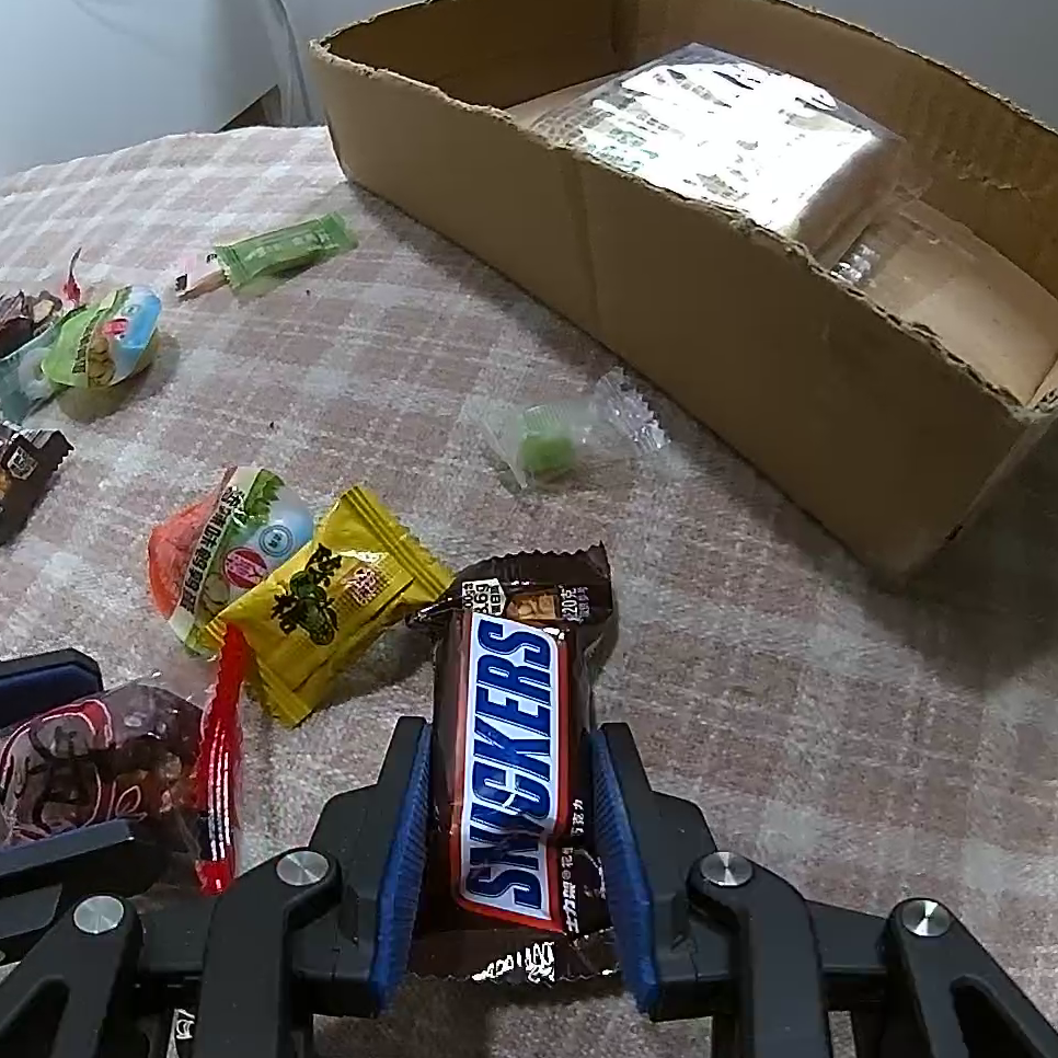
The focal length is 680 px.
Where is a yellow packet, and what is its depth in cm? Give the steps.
Position in the image: (364, 572)
Edges: (249, 671), (407, 530)
Apparent size = √((407 - 249)² + (671 - 530)²) = 212 px
Physical size ≈ 4.3 cm
Depth = focal length × physical size / apparent size = 680 × 4.3 / 212 = 13.8 cm
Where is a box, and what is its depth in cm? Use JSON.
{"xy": [886, 423], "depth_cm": 10.4}
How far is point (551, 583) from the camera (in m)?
0.132
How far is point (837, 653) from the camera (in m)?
0.130
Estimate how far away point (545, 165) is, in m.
0.129
